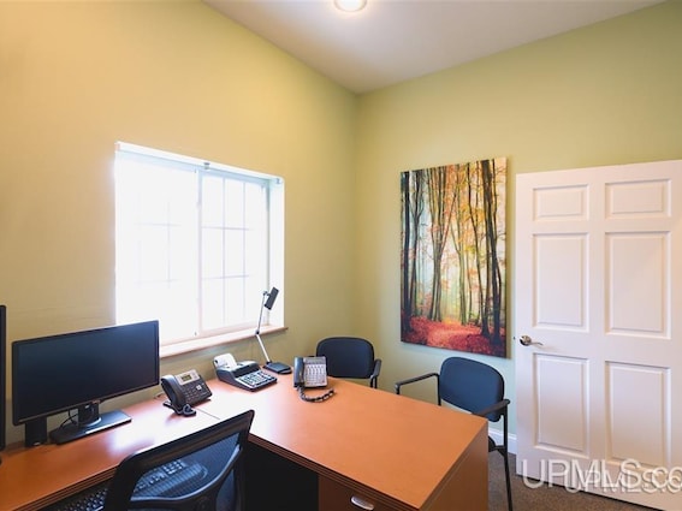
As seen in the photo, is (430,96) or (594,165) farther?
(430,96)

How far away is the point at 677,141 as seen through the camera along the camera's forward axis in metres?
2.16

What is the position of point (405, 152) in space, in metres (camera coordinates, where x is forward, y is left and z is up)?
(3.20, -0.57, 0.91)

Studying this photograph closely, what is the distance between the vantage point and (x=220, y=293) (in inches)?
101

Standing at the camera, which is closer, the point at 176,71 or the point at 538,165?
the point at 176,71

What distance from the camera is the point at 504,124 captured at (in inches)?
107

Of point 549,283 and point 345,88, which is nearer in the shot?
point 549,283

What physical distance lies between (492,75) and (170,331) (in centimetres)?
293

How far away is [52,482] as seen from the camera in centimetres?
122

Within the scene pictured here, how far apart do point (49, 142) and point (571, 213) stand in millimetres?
2876

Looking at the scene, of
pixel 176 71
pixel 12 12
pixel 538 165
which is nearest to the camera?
pixel 12 12

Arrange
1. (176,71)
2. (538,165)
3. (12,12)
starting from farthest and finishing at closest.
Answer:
1. (538,165)
2. (176,71)
3. (12,12)

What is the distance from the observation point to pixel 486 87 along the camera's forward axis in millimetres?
2793

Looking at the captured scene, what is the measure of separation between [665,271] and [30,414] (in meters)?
3.20

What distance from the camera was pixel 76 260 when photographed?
1719mm

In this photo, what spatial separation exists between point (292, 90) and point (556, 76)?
6.26 feet

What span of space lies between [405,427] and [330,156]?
232 cm

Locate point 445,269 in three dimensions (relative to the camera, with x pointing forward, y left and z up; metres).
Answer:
(2.95, -0.85, -0.12)

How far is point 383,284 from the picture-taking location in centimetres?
333

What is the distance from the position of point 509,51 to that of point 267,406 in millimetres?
2943

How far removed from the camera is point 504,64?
272cm

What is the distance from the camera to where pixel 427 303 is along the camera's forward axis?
304 centimetres

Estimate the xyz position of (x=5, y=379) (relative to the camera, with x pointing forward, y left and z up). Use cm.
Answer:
(134, 123, -45)
